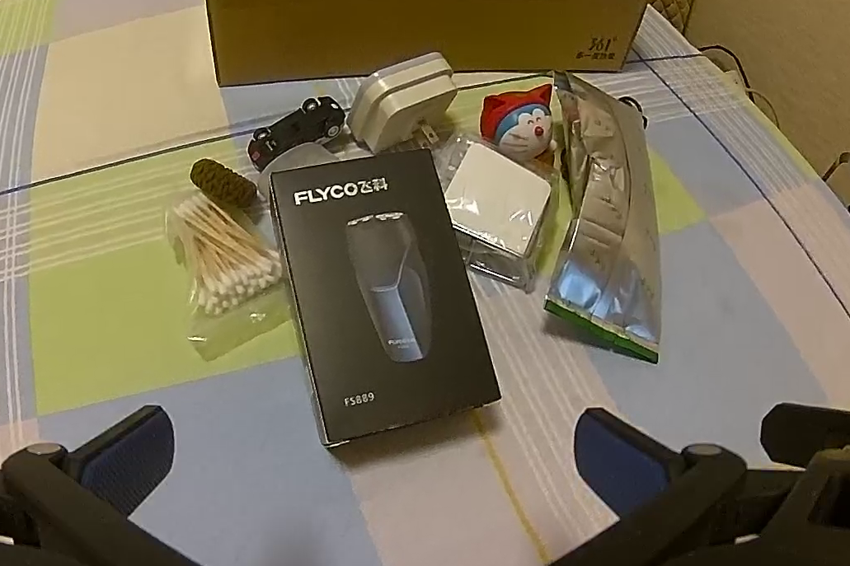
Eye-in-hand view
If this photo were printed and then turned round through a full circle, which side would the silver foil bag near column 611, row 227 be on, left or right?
right
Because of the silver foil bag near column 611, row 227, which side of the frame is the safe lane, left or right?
left
